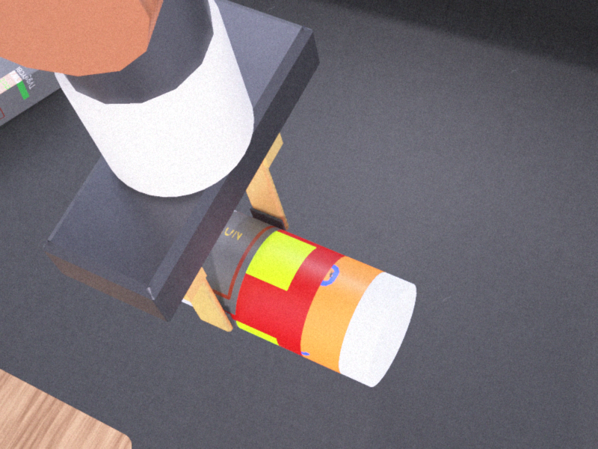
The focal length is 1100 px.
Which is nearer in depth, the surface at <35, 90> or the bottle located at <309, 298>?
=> the bottle located at <309, 298>
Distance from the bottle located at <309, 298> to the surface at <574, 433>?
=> approx. 32.6 cm
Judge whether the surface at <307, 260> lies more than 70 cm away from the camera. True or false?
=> false
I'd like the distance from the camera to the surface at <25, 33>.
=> approx. 30.8 cm
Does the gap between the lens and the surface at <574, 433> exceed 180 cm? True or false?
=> false
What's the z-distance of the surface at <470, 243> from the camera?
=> approx. 82.0 cm
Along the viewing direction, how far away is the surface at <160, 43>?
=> approx. 33.8 cm
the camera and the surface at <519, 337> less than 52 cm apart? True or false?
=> false
